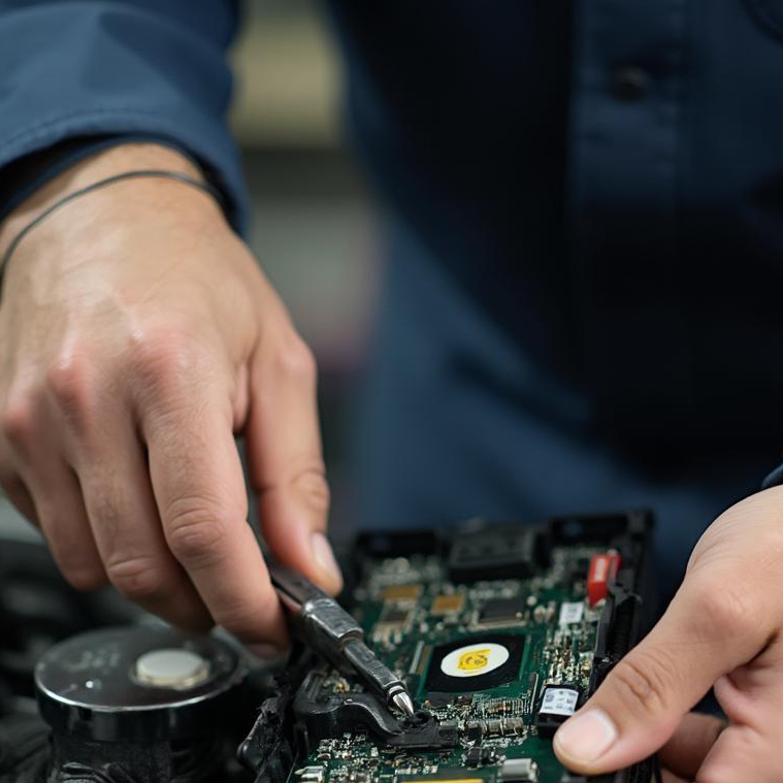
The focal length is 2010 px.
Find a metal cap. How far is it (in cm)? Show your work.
Location: (136, 684)
Endpoints: (37, 690), (242, 677)
Apparent span = √((242 - 37)² + (690 - 677)²) = 205 px
True span ≈ 6.8 cm
Distance from the camera = focal length · true span / apparent span = 2010 · 6.8 / 205 = 66.7 cm
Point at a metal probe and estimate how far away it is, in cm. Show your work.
Location: (335, 633)
Endpoints: (263, 552), (412, 714)
Apparent span = √((412 - 263)² + (714 - 552)²) = 220 px
True span ≈ 7.4 cm
Distance from the camera = focal length · true span / apparent span = 2010 · 7.4 / 220 = 67.6 cm
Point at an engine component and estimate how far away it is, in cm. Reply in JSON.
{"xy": [135, 737], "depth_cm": 64.6}
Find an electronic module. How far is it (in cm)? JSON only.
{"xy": [468, 718], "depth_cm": 63.6}
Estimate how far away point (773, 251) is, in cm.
83.0
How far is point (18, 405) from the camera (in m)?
0.728
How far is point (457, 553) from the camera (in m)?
0.737
